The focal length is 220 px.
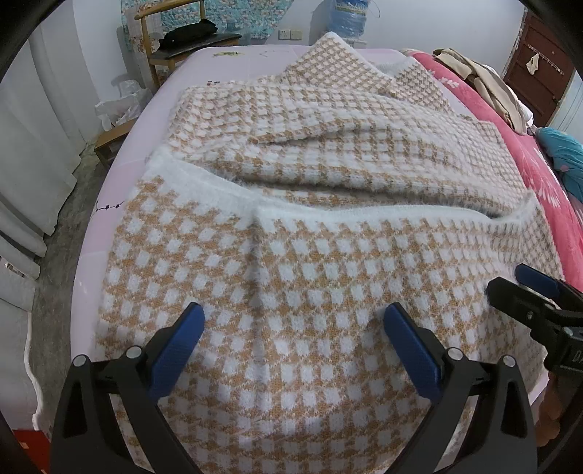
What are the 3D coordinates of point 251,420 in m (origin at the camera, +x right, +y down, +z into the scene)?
(-0.019, 0.082, 0.081)

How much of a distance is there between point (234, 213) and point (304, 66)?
0.769ft

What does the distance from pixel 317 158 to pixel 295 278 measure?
7.8 cm

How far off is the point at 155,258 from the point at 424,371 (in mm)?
132

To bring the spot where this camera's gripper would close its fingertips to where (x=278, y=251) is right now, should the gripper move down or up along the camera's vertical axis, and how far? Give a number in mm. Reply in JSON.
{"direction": "up", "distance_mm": 32}

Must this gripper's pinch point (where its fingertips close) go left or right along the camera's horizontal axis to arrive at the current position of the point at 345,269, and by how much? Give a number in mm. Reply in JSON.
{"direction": "right", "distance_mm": 27}

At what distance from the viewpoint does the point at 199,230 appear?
11.2 cm

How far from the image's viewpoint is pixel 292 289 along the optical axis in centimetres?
10.4

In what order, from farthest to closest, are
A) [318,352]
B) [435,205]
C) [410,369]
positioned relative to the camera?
[435,205] → [318,352] → [410,369]

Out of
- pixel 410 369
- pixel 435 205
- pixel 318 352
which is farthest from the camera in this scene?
pixel 435 205

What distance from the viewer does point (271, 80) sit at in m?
0.221

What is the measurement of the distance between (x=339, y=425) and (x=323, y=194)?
0.419 ft

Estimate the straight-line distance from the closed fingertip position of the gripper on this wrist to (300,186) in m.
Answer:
0.070

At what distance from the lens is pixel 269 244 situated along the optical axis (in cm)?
10.9

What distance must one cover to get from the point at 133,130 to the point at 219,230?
223 millimetres

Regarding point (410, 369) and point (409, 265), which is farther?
point (409, 265)

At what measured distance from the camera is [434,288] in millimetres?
97

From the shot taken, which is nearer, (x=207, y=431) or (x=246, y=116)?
(x=207, y=431)

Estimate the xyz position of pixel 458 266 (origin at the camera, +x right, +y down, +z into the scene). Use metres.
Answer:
(0.094, 0.011, 0.101)

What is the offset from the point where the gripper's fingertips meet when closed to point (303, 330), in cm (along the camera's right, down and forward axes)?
(0.6, 0.5, -3.1)

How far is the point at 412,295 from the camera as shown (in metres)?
0.099

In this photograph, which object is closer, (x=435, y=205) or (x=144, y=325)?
(x=144, y=325)

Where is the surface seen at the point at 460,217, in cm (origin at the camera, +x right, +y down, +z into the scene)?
(11.3, -1.9, 11.8)

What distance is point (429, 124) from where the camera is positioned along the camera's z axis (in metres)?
0.157

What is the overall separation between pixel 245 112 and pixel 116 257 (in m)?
0.135

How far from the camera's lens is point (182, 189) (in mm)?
113

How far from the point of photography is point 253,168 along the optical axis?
0.128 metres
